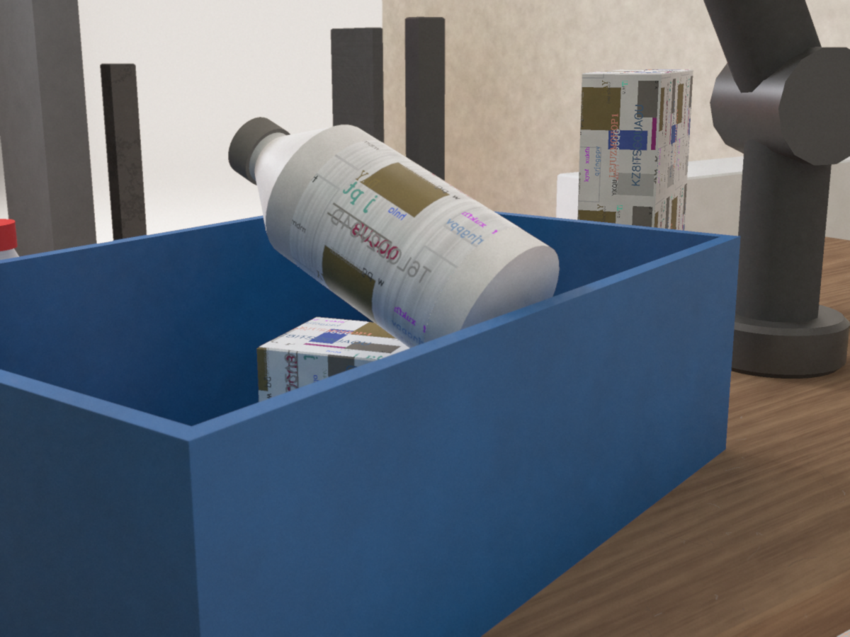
Query: Compute the depth of the bottle at <389, 231> in camera coordinates. Tell me briefly.
Result: The bottle at <389, 231> sits about 436 mm away.
Query: Ranking pixel <244, 441> and pixel <260, 245> by distance from the camera, which comes out farther? Tell me briefly.
Result: The more distant is pixel <260, 245>.
Query: depth from camera for pixel <471, 267>
Tell me briefly.
Result: Roughly 419 mm from the viewpoint.
Query: Quick one: depth of pixel <614, 34>? Tell me briefly.
Result: Roughly 4373 mm.
Query: How far would I have to move to get from pixel <40, 180> to pixel <727, 187> in a straight line? Tell me briefly.
Result: Straight line: 1657 mm.
Query: Of pixel <40, 180> and pixel <547, 366>, which one is farther from the camera? Tell me briefly.
Result: Pixel <40, 180> is more distant.
Query: Find the distance between pixel <471, 267> and the bottle at <389, 231>. Tell me briefly.
Result: Around 40 mm, point to point.
